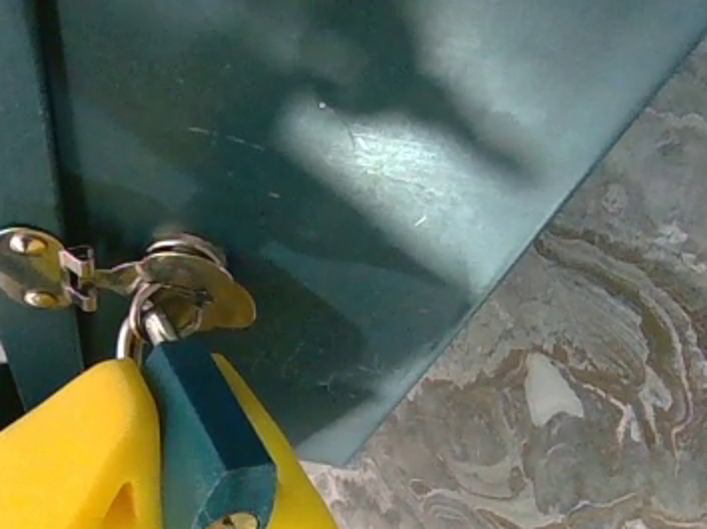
> Tell me whether the dark blue box @ x=414, y=72 is closer to the camera than the spot at x=342, y=266. (yes/no)
yes
> Range to the spot at x=124, y=156?
0.099 meters
> Which one is more distant from the lens: the spot at x=70, y=264 or the spot at x=356, y=464?
the spot at x=356, y=464
> Can you tell me whether the spot at x=458, y=406 or the brass hasp @ x=46, y=266 is closer to the camera?
the brass hasp @ x=46, y=266
> What is the distance between the camera and the small blue padlock @ x=204, y=432?
0.095 meters
> What distance is the spot at x=88, y=394 from the camera at?
0.105 meters
